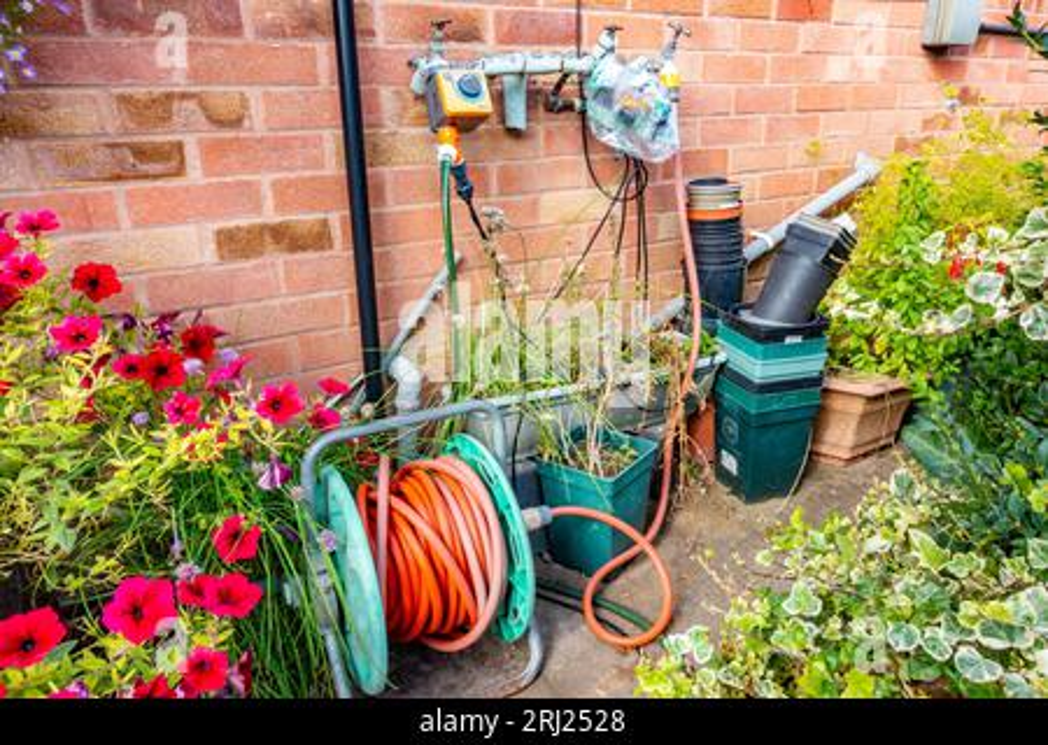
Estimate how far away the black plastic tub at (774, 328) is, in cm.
217.6
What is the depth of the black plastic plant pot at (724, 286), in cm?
245.7
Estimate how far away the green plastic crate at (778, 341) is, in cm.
218.8
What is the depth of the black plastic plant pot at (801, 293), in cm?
220.9
